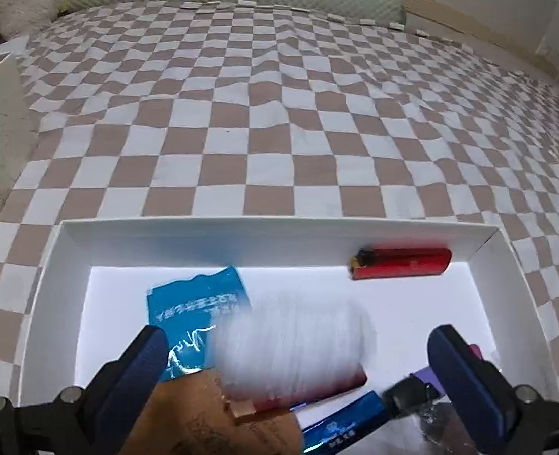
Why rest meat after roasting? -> to keep its juices in
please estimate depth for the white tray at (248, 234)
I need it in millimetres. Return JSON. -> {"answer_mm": 183}
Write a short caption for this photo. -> A gripper reaches into a white box of small items on a bed.
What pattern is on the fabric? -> brown and white checks
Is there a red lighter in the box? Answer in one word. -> Yes
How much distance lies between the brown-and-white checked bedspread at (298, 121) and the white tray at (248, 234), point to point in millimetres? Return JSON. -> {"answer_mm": 169}
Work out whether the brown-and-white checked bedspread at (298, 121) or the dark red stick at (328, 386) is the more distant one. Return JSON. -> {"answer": "brown-and-white checked bedspread"}
